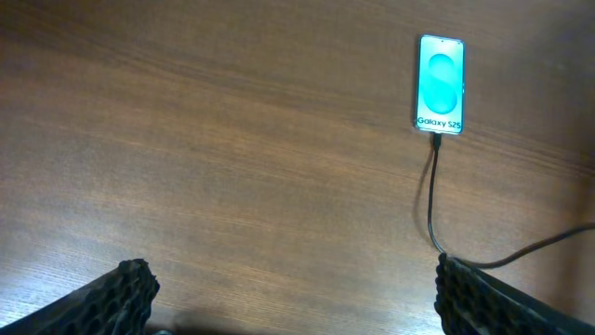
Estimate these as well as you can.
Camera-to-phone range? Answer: Approx. 44.1 cm
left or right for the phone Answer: Right
